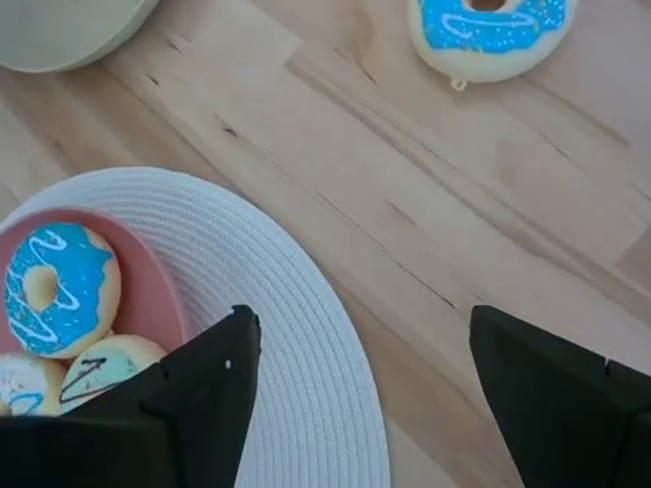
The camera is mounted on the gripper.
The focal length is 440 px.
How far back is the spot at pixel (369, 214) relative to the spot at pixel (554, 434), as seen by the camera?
0.175 m
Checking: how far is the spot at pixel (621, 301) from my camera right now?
0.208 m
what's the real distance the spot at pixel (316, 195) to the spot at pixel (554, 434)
0.201 m
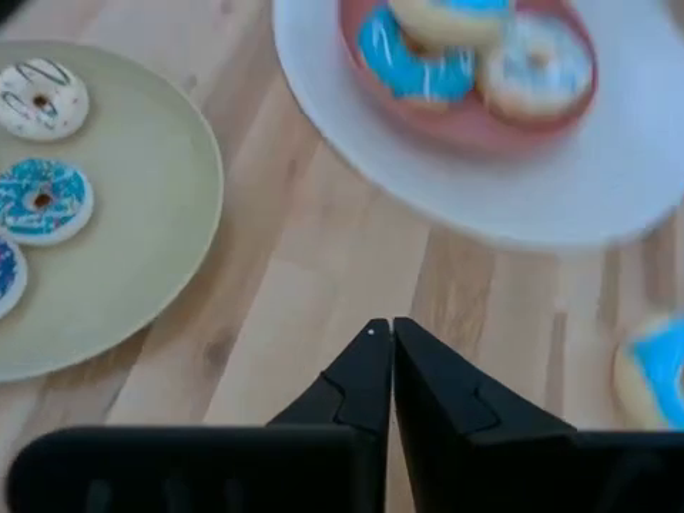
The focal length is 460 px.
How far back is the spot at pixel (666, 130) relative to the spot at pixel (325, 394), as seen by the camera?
0.302 m
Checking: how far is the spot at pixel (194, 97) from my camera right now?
0.307 m
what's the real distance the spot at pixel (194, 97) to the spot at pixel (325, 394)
0.285 m
